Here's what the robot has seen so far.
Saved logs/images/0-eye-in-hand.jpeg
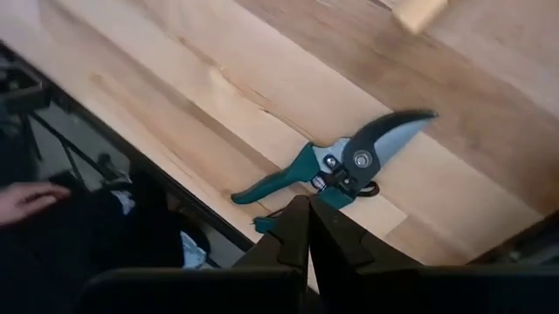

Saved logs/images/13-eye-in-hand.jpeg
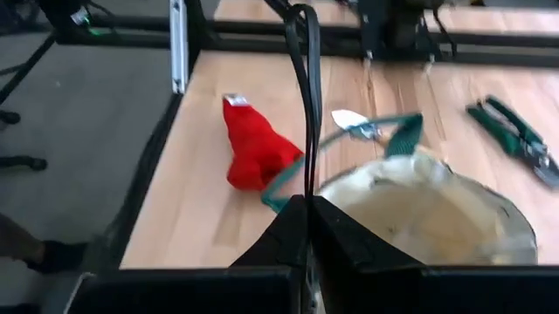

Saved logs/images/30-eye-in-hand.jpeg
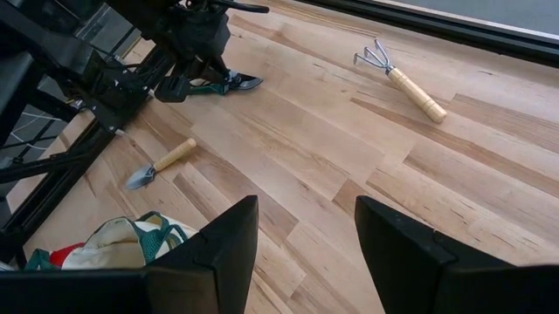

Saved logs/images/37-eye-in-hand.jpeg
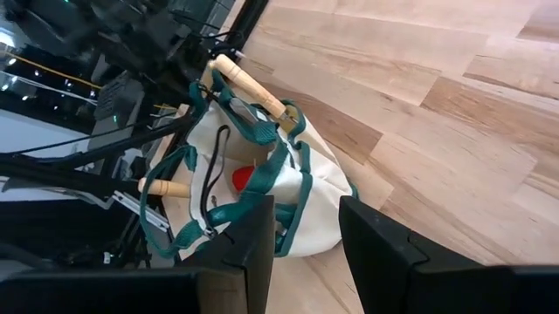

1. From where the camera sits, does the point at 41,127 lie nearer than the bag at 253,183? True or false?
False
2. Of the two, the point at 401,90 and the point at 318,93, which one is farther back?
The point at 318,93
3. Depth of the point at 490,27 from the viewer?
280 mm
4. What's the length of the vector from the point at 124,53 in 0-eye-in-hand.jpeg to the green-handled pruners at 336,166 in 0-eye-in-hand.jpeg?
213 mm
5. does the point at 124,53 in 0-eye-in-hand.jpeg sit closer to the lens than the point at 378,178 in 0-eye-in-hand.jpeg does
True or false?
False
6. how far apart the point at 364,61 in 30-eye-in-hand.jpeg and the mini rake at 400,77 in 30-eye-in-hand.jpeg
77 mm
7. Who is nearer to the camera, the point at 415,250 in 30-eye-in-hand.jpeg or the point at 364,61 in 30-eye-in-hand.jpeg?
The point at 415,250 in 30-eye-in-hand.jpeg
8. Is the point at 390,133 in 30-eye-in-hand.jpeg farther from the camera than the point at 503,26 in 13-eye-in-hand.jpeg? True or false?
False
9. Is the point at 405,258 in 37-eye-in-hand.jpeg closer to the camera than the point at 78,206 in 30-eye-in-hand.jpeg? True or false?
True
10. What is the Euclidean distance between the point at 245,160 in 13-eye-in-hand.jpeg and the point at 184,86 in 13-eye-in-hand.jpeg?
232 mm
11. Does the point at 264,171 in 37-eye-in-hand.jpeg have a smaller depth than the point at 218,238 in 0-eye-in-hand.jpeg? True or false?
True
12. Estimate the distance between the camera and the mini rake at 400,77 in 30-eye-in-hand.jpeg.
369 mm
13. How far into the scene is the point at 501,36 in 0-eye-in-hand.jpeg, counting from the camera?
136 mm
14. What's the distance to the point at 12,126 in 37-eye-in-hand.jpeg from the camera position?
2910 mm
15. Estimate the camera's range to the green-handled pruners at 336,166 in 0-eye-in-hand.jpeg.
193 mm
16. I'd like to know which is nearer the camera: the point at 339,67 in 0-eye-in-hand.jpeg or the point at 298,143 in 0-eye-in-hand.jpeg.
The point at 339,67 in 0-eye-in-hand.jpeg
